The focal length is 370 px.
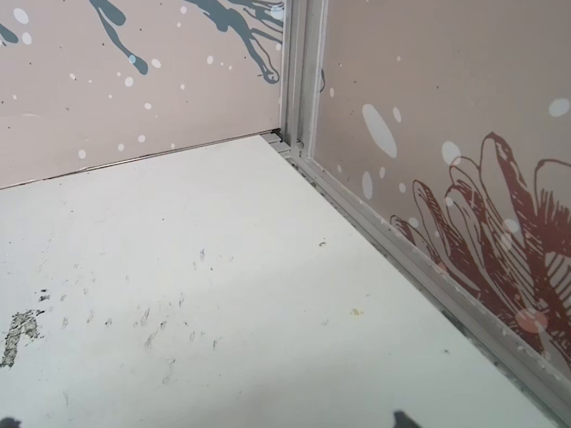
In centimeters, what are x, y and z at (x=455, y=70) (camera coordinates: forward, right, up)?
(32.2, 12.4, 10.3)

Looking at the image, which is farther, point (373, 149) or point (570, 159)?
point (373, 149)

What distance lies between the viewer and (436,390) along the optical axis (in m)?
0.23

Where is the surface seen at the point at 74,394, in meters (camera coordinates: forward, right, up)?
(0.199, -0.127, -0.103)

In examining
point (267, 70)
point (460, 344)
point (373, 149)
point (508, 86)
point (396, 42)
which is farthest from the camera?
point (267, 70)

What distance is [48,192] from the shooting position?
0.36 meters

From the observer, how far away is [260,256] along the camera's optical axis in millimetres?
310

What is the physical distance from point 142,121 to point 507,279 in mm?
406

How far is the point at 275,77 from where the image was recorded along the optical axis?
0.51 metres

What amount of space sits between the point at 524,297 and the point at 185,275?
254 mm

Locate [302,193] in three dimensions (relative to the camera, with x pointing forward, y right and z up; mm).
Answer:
(389, 13, 19)

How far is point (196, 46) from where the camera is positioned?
0.44m

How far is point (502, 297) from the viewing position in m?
0.33

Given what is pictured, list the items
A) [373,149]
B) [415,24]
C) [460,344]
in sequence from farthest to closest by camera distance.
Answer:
1. [373,149]
2. [415,24]
3. [460,344]

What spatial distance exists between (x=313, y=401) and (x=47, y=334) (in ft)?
0.60

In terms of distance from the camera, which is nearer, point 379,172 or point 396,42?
point 396,42

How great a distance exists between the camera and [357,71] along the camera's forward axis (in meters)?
0.42

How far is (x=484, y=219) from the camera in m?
0.33

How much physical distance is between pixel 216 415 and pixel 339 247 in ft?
0.55

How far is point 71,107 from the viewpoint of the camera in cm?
40.4

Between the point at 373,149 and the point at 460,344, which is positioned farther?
the point at 373,149

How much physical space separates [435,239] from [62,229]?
35.3 centimetres

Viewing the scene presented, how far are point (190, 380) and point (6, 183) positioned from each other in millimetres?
369
